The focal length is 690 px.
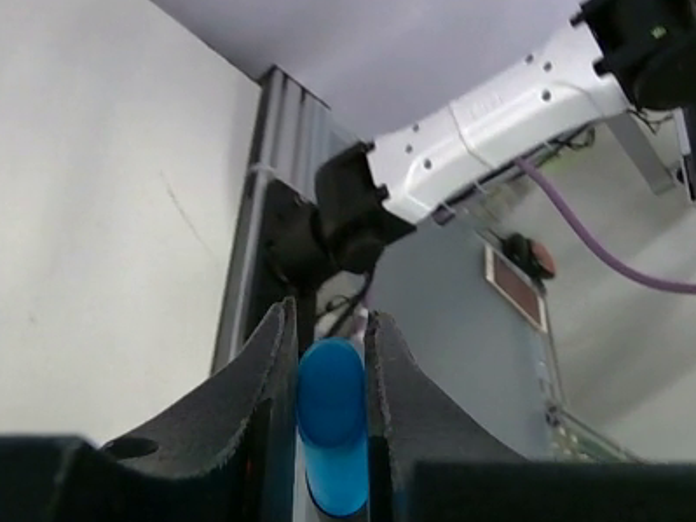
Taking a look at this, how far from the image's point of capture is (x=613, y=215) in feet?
3.599

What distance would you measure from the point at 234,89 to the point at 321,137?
0.413ft

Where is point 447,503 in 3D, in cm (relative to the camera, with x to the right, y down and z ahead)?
(0.5, 1.3, 3.7)

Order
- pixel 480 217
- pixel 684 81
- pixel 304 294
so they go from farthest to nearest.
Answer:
1. pixel 480 217
2. pixel 304 294
3. pixel 684 81

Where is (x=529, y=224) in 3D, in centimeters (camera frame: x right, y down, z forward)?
(30.4, -6.2, 113.4)

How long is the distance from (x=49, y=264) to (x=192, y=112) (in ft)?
0.833

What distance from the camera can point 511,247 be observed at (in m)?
1.097

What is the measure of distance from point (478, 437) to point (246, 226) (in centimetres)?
57.6

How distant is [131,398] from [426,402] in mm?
422

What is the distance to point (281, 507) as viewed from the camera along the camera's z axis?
9.7 cm

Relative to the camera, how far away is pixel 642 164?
0.883 metres

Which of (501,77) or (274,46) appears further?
(274,46)

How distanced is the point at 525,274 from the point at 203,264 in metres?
0.659

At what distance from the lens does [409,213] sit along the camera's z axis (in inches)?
21.76

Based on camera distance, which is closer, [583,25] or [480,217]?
[583,25]

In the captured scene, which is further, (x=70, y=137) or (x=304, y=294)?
(x=304, y=294)

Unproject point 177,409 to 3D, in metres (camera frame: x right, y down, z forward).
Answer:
(-0.023, 0.020, 0.091)

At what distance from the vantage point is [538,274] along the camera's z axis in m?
1.126

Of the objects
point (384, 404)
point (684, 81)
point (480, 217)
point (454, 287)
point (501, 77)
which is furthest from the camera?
point (480, 217)

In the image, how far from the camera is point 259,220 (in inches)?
25.63

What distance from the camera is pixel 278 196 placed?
69.2cm

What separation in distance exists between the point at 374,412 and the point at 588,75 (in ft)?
1.362

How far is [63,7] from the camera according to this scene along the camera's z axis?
61.2cm
